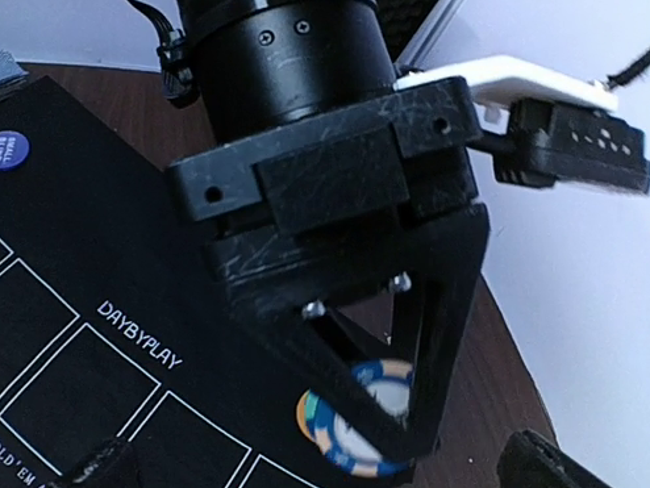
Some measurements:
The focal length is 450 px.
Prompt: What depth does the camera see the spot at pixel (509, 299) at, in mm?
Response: roughly 494 mm

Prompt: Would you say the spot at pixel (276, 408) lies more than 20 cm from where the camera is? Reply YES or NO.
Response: YES

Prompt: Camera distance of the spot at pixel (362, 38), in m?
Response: roughly 0.107 m

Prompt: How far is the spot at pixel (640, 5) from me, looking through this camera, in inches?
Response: roughly 13.0 in

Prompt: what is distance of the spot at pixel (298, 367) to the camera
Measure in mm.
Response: roughly 108 mm

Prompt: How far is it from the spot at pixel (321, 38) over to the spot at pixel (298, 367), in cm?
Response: roughly 8.1 cm

